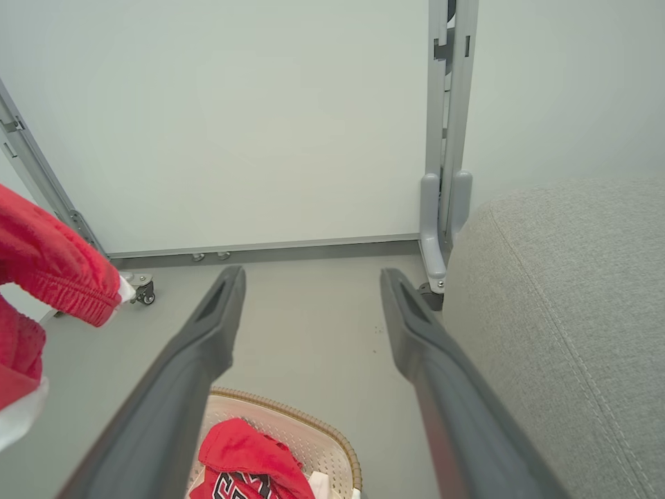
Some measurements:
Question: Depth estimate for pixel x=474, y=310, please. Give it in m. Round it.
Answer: 0.43 m.

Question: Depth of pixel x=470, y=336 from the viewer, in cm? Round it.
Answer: 44 cm.

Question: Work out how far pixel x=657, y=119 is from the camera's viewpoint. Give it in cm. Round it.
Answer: 69 cm.

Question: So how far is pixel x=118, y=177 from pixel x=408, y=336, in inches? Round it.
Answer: 38 in.

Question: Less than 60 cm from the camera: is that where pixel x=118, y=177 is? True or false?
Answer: False.

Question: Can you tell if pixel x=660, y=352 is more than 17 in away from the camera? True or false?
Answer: False.

